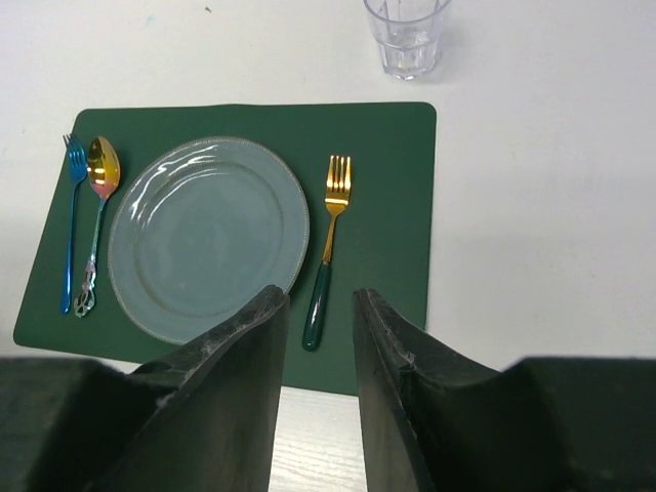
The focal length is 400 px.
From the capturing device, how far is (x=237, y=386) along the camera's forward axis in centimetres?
7.0

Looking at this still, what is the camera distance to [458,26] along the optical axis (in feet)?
1.45

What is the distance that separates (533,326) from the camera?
0.35m

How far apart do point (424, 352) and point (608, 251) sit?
1.154 feet

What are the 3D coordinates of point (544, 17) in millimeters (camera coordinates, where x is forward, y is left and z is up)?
(423, -233, 239)

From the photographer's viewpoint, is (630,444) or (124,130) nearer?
(630,444)

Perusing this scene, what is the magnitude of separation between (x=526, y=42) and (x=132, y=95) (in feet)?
1.53

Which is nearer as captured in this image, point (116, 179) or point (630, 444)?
point (630, 444)

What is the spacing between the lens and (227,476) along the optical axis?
0.07 meters

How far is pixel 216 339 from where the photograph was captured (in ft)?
0.29

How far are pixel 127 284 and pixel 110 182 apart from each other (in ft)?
0.42

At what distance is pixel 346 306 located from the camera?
1.249 ft

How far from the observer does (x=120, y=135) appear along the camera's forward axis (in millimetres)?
492

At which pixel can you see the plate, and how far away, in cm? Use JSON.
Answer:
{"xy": [208, 239], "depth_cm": 42.2}

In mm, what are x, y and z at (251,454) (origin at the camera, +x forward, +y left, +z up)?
(83, 15, -44)

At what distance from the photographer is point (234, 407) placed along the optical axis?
2.70 inches

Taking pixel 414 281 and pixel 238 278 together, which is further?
pixel 238 278

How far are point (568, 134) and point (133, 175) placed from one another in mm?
469
